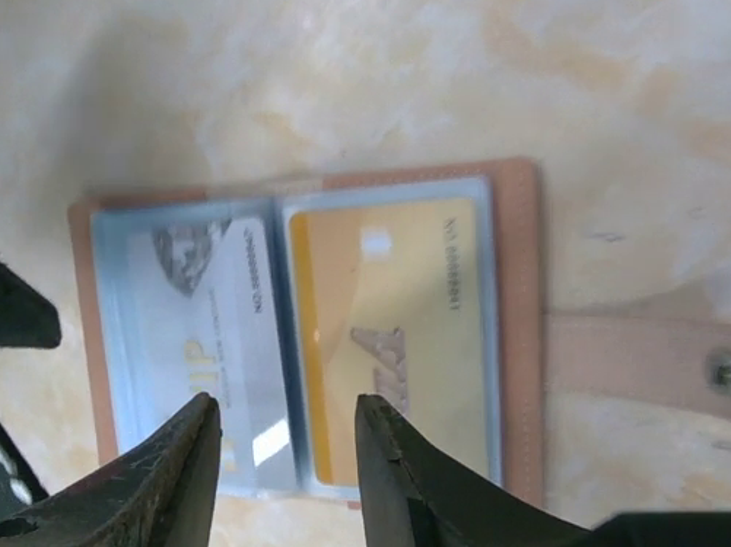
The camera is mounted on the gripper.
Along the gripper's pointing direction, the grey-banded credit card at (184, 257) lies ahead of the fingertips by 65 mm.
Compared with the fingertips, the grey-banded credit card at (184, 257) sits off to the side by 35 mm left.
